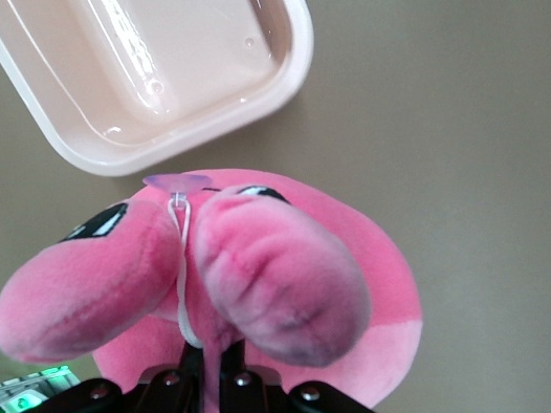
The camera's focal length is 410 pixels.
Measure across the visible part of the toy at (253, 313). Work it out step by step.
Physical span ≈ 14.0 cm
Opposite edges: (72, 231), (400, 380)
Span in the image = √((400 - 72)² + (380 - 231)²) = 360 px
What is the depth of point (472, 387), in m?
0.559
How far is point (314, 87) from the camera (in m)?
0.440
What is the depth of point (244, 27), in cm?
42.3
